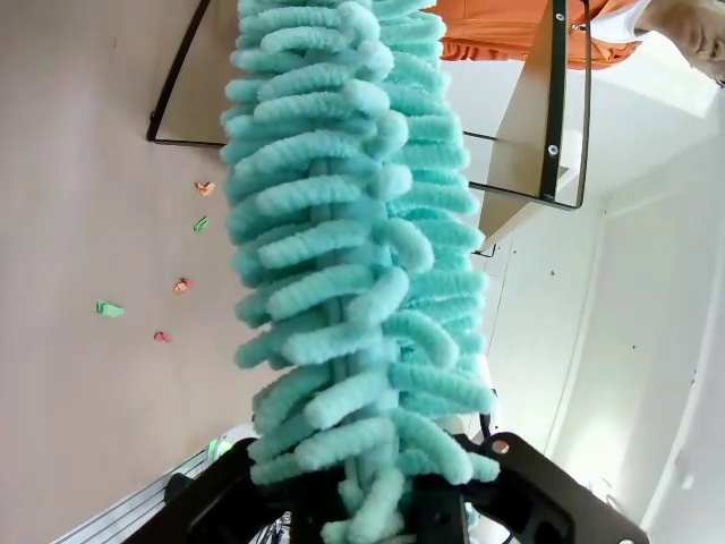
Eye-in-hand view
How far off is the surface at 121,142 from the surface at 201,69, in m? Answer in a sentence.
The segment joining the surface at 201,69 and the surface at 121,142 has a length of 0.130 m.
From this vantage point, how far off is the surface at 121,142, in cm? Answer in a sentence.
From the lens, the surface at 121,142 is about 28.4 cm away.
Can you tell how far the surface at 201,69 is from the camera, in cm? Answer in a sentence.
The distance between the lens and the surface at 201,69 is 35.8 cm.
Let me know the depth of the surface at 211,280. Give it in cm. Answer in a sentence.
From the lens, the surface at 211,280 is about 48.9 cm away.
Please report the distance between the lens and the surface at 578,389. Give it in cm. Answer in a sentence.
From the viewpoint of this photo, the surface at 578,389 is 310.5 cm away.
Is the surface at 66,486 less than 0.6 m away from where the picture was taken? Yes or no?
yes
